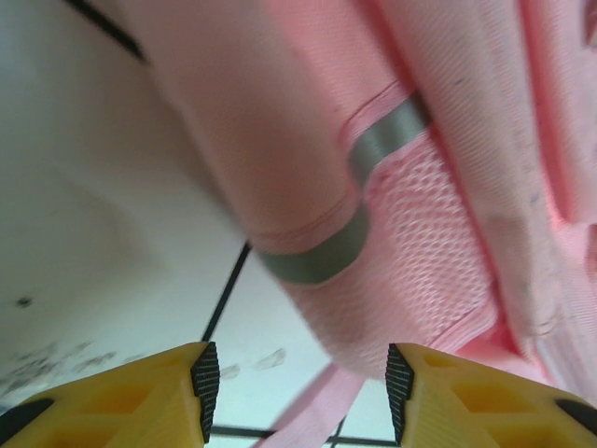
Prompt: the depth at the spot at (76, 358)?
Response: Roughly 102 mm from the viewpoint.

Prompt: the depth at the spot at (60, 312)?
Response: Roughly 98 mm from the viewpoint.

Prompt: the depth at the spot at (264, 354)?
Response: Roughly 148 mm from the viewpoint.

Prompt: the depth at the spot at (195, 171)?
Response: Roughly 119 mm from the viewpoint.

